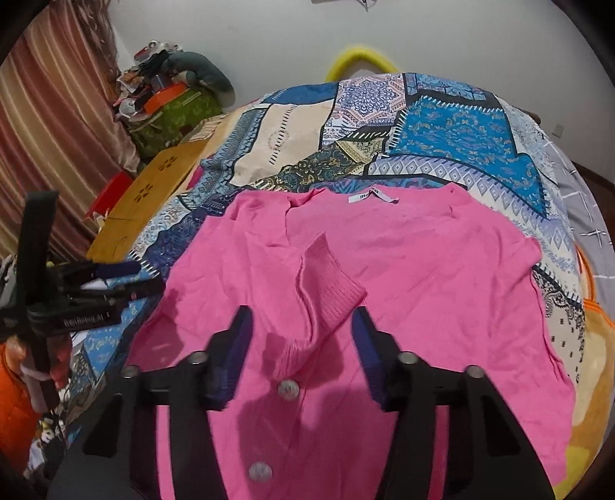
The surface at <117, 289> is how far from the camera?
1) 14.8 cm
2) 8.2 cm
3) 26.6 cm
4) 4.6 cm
1)
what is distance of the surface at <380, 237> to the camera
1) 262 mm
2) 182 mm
2)
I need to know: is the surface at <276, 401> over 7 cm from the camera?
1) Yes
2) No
1)
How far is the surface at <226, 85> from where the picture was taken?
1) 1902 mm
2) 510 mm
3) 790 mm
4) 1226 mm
4)
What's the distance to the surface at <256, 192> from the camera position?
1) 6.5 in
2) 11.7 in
2)
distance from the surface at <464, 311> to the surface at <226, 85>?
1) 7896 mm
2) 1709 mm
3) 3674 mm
2)
